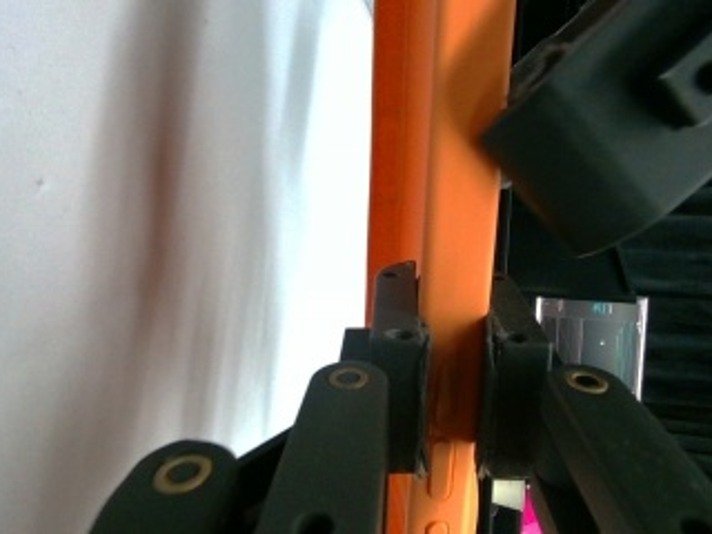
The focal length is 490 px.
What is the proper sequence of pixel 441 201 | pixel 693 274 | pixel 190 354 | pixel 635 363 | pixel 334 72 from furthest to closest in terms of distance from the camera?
pixel 693 274, pixel 635 363, pixel 334 72, pixel 190 354, pixel 441 201

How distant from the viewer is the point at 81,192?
11.0cm

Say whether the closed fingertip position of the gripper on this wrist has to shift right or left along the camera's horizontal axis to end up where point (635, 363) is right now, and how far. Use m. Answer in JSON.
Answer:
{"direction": "right", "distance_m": 0.817}

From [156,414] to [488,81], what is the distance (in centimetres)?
12.4

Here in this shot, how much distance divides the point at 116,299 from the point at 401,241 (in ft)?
0.234

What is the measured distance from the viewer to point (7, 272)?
96 millimetres

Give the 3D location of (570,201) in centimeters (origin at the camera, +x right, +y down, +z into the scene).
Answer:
(2.6, -0.8, 5.7)

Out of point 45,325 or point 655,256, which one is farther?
point 655,256

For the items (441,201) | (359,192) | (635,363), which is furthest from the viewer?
(635,363)

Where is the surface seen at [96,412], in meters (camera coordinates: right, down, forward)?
(-0.061, 0.034, 0.118)

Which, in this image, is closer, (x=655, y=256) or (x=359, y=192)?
(x=359, y=192)

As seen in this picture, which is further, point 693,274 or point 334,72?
point 693,274

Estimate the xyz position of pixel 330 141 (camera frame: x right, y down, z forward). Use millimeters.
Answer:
(-12, -63, 246)

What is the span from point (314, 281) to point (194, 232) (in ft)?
0.315

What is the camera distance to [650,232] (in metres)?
1.652

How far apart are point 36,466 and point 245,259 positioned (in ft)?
0.291

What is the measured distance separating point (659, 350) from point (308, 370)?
1801mm

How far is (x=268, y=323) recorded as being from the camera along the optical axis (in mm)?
197

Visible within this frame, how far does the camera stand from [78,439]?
114 mm

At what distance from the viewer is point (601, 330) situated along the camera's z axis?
4.538 ft

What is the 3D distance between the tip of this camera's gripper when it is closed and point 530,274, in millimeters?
1426

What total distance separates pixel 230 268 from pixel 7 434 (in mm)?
81

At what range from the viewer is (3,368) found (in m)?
0.097

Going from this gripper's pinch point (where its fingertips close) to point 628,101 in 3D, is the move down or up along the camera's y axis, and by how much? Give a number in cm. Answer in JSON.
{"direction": "up", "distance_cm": 2.5}

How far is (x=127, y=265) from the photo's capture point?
12.5cm

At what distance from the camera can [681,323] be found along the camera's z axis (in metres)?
1.620

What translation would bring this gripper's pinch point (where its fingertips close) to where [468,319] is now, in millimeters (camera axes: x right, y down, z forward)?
(-1, 1, -44)
